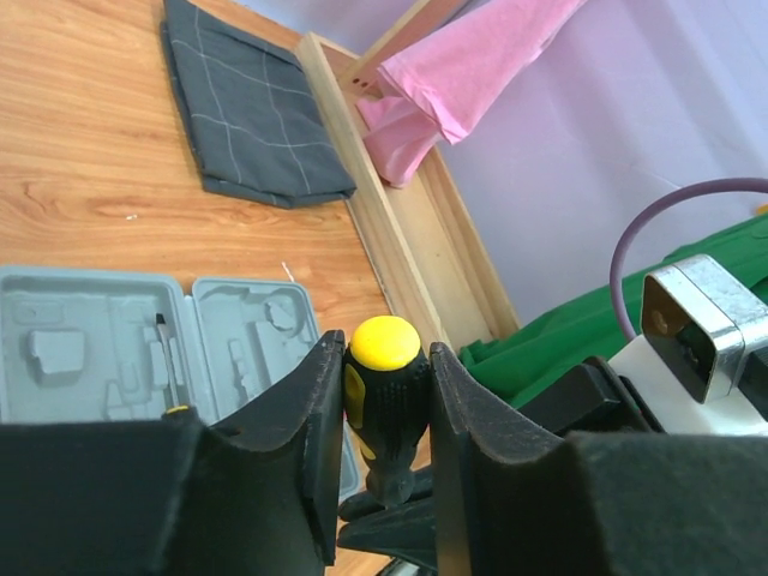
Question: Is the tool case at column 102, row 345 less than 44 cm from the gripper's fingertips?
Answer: Yes.

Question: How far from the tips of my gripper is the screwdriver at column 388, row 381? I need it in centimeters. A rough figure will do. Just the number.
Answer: 3

